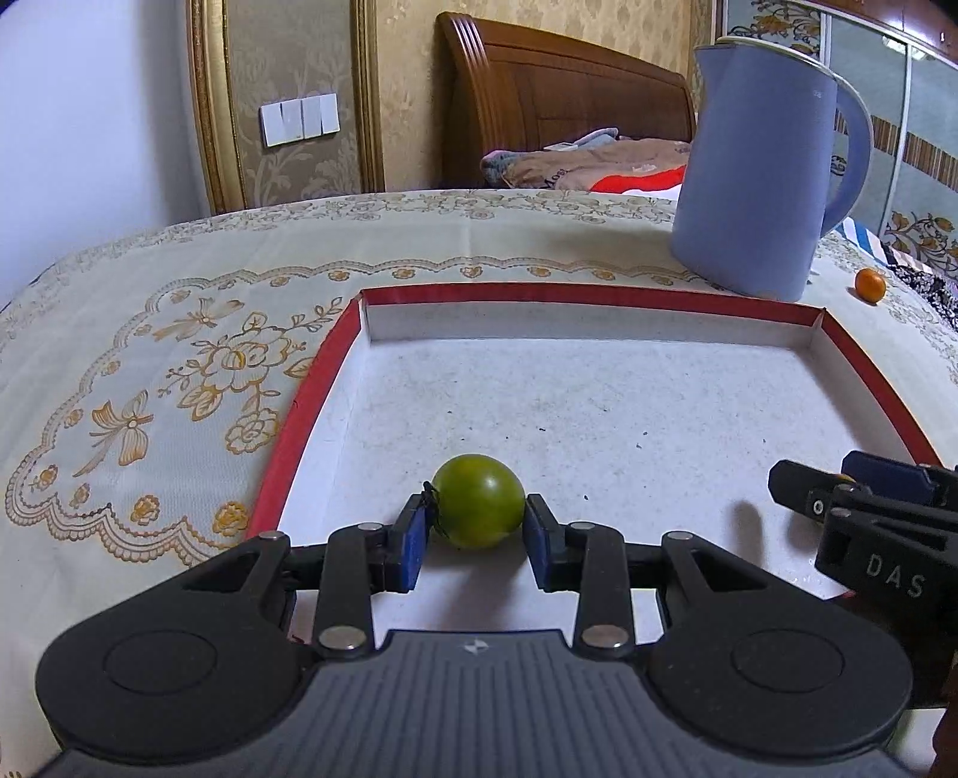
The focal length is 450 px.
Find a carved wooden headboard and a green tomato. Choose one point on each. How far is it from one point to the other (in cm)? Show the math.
Carved wooden headboard: at (527, 90), depth ~ 106.4 cm
Green tomato: at (480, 495), depth ~ 13.9 cm
Difference in the image plane ~ 92.6 cm
Depth difference = 106.4 - 13.9 = 92.5 cm
Distance = sqrt(difference in the image plane**2 + depth difference**2) = sqrt(92.6**2 + 92.5**2) = 130.9 cm
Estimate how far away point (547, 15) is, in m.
1.073
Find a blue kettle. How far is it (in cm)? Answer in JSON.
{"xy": [753, 214], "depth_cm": 30.3}
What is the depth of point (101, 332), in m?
0.288
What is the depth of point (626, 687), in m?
0.048
